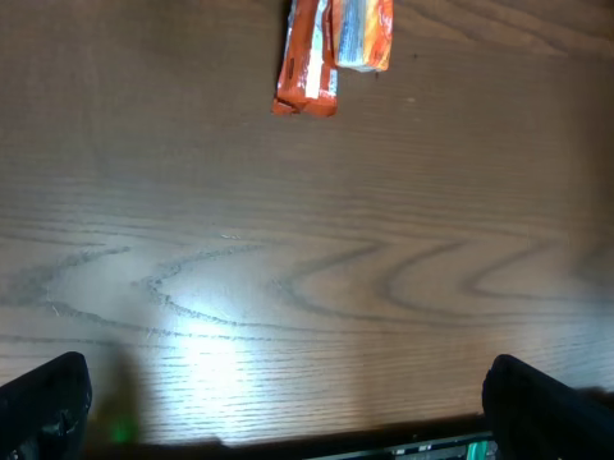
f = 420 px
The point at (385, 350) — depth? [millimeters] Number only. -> 418
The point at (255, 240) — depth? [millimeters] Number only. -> 353
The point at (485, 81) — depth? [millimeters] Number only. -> 381
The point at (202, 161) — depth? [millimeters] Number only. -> 325
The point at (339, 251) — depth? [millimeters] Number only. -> 378
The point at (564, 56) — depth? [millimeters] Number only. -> 399
